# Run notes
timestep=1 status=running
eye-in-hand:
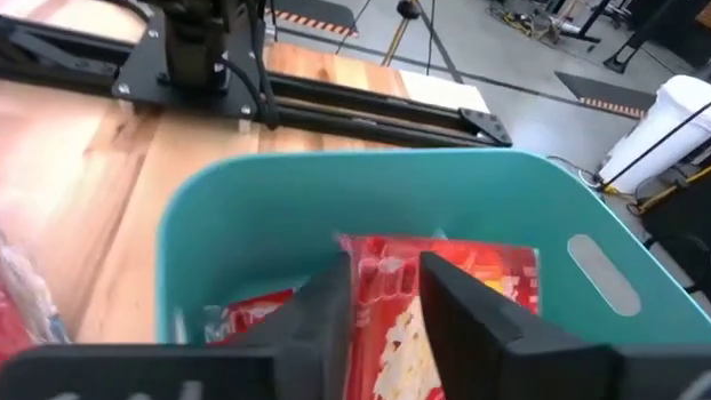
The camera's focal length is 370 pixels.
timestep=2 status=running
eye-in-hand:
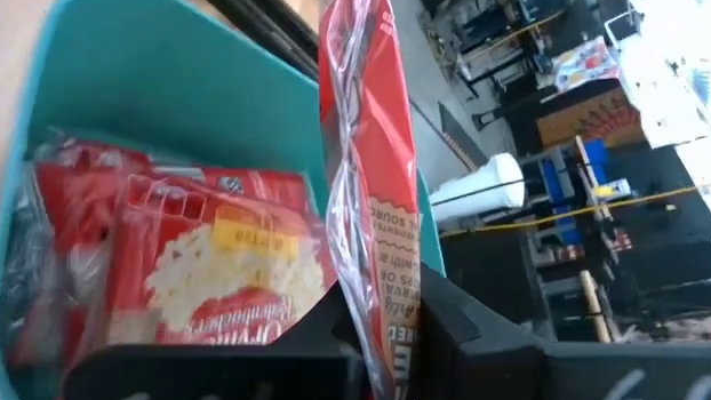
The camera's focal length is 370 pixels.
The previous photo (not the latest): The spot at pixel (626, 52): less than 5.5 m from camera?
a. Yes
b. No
a. Yes
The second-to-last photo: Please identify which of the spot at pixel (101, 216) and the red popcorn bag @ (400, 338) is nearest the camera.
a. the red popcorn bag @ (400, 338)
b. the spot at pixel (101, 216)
a. the red popcorn bag @ (400, 338)
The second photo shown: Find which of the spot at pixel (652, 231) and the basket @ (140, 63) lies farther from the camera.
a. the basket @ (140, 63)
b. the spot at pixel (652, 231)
b. the spot at pixel (652, 231)
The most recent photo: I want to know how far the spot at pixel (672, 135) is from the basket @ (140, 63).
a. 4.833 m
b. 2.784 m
a. 4.833 m
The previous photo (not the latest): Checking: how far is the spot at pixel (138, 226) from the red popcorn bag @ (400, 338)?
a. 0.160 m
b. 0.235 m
b. 0.235 m
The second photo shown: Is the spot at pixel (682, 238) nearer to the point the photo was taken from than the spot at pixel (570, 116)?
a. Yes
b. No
a. Yes
